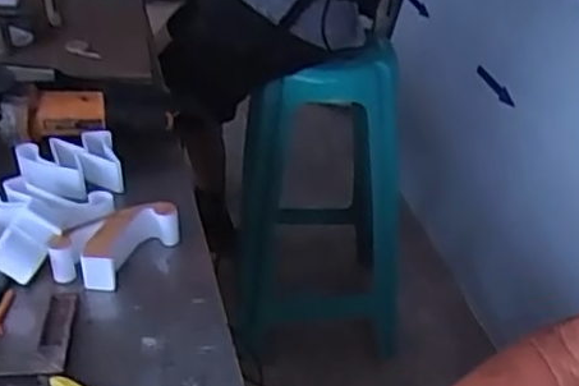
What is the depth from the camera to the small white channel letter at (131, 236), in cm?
82.4
